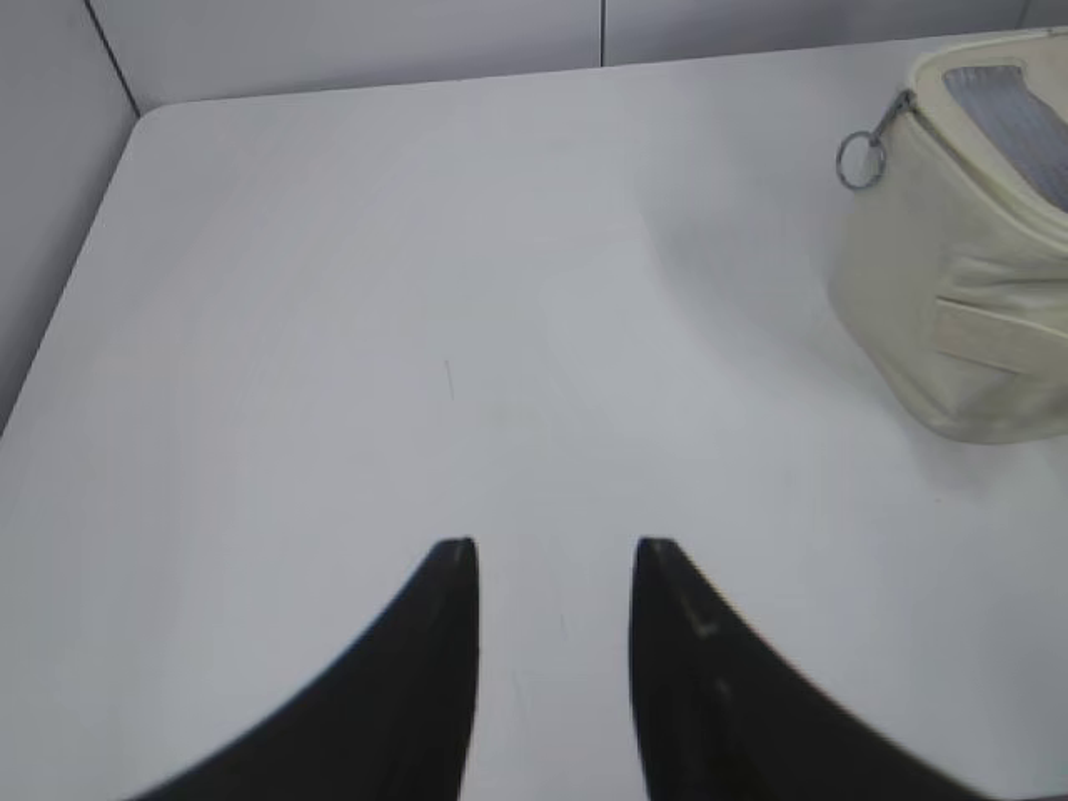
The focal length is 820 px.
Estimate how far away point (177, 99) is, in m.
0.675
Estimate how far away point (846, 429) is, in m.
0.430
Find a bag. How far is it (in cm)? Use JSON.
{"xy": [968, 286], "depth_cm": 35.7}
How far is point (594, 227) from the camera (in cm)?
54.6
